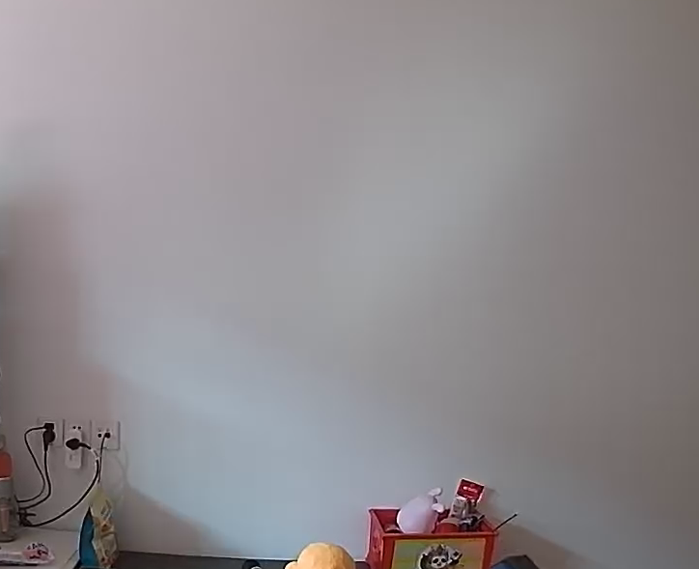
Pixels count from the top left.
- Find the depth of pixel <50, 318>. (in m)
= 1.540
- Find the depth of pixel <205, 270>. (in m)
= 1.620
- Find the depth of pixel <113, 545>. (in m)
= 1.400
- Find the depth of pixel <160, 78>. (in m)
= 1.673
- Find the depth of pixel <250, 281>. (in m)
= 1.634
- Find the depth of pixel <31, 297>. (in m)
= 1.539
